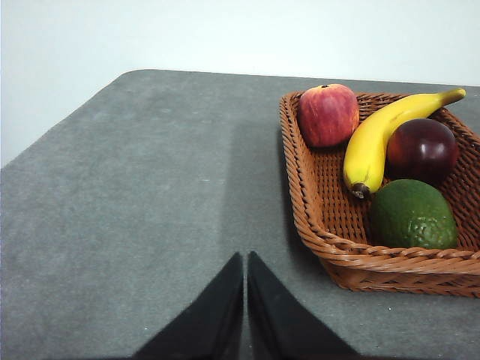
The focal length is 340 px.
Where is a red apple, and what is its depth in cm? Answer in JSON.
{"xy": [328, 114], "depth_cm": 37.6}
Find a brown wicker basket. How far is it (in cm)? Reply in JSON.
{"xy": [314, 217], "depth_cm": 23.3}
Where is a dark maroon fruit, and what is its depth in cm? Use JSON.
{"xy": [421, 150], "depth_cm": 32.8}
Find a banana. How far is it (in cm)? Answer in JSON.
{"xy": [378, 134], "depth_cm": 36.5}
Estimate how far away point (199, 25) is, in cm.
66.1
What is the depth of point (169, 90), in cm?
60.9
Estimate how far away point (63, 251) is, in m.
0.277
